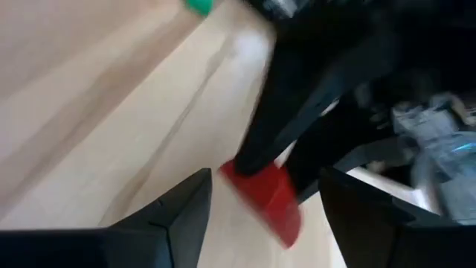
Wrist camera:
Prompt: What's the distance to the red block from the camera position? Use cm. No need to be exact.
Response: approximately 10 centimetres

